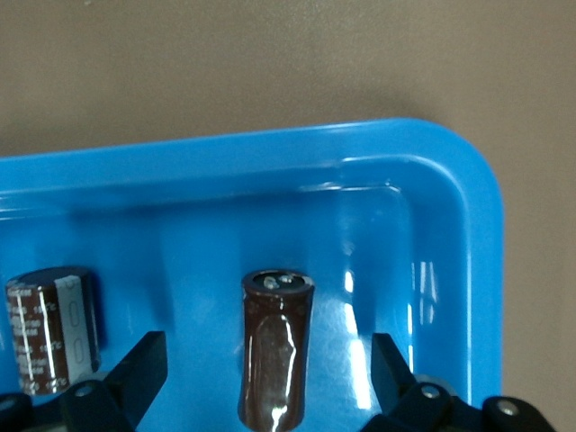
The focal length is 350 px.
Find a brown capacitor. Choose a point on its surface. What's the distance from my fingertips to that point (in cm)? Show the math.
Where the fingertips would meet: pixel (269, 351), depth ≈ 16.4 cm
Brown capacitor: pixel (274, 355), depth ≈ 13.3 cm
Forward = object depth - fingertip depth = 13.3 - 16.4 = -3.1 cm
Right of the fingertips ≈ 0.4 cm
Down from the fingertips ≈ -1.0 cm
Distance = √(forward² + right² + down²) = √((-3.1)² + 0.4² + (-1.0)²) = 3.3 cm
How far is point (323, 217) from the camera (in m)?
0.151
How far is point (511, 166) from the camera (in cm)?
14.5
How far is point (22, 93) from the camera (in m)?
0.149
